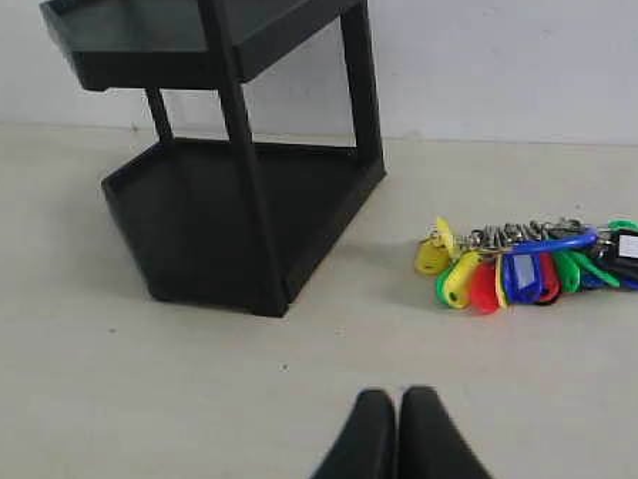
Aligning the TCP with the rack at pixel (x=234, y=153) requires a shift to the left.
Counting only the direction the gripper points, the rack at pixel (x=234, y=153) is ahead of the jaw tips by 31 centimetres.
